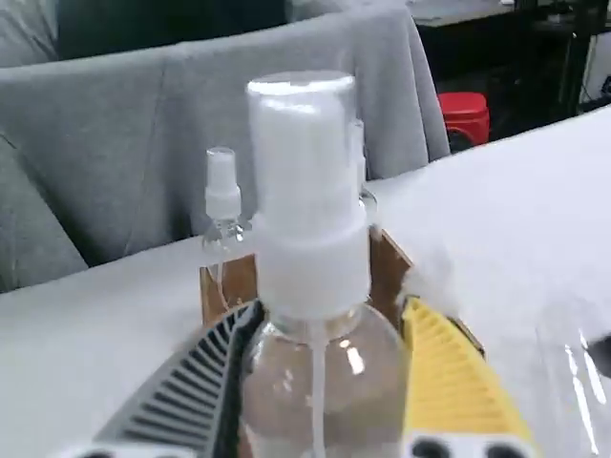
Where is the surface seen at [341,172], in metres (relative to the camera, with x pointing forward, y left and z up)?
(0.085, -0.007, 0.011)

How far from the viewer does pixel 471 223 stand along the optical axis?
1.482ft

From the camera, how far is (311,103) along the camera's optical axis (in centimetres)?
7.8

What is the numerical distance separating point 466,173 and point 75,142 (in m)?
0.445

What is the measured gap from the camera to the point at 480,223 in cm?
44.9

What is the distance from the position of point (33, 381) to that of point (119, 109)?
26.1cm

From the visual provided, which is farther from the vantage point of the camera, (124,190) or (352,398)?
(124,190)

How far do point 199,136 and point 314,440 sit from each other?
0.409m

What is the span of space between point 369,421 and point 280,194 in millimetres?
57

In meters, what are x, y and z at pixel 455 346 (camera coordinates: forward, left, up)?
(0.097, -0.033, -0.027)

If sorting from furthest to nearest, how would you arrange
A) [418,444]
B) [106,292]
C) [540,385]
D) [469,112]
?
[469,112] → [106,292] → [540,385] → [418,444]

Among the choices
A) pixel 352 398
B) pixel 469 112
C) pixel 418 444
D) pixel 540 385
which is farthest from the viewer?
pixel 469 112

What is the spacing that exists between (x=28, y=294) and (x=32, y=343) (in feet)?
0.312

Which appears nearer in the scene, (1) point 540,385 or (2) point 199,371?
(2) point 199,371

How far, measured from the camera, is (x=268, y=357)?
0.332 ft

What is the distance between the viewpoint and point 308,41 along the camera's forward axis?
462 millimetres

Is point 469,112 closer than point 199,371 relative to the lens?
No

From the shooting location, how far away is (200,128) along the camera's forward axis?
0.458 meters

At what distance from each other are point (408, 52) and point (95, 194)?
1.286 feet

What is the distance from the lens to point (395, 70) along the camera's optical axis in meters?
0.523

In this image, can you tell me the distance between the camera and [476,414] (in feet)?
0.265

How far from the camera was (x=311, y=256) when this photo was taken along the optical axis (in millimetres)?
89

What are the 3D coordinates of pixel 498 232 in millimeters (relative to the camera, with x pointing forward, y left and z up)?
(431, -191, -4)
